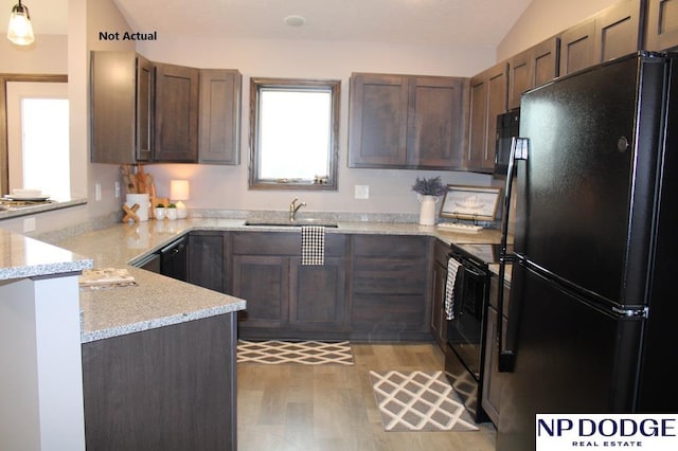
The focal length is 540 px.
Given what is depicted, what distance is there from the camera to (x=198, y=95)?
170 inches

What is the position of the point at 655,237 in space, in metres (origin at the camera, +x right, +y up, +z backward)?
(0.85, -0.03, -1.44)

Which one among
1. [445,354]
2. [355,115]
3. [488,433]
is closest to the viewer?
[488,433]

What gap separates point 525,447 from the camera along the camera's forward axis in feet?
6.62

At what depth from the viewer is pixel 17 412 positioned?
4.92ft

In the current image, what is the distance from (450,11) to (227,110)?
1.91 meters

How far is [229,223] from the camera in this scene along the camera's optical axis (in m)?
4.26

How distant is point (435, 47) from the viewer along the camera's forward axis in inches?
181

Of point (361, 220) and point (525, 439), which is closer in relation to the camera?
point (525, 439)

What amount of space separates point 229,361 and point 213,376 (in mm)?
70

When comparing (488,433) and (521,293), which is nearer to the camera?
(521,293)

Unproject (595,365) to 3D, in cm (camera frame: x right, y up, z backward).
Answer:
(76, -42, -159)

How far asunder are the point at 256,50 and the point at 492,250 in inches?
104

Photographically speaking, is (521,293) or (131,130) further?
(131,130)

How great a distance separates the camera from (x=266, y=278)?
4.14 m

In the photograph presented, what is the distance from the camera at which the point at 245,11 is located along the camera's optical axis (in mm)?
4152

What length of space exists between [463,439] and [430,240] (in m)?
1.70

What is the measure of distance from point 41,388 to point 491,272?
2.05m

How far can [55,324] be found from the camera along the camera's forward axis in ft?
4.56

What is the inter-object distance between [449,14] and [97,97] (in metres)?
2.66

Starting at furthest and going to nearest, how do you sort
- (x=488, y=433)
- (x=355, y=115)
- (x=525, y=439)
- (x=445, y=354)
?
1. (x=355, y=115)
2. (x=445, y=354)
3. (x=488, y=433)
4. (x=525, y=439)

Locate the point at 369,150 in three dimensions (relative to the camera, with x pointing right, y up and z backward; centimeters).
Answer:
(24, 60, -431)

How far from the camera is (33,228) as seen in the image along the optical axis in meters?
2.95
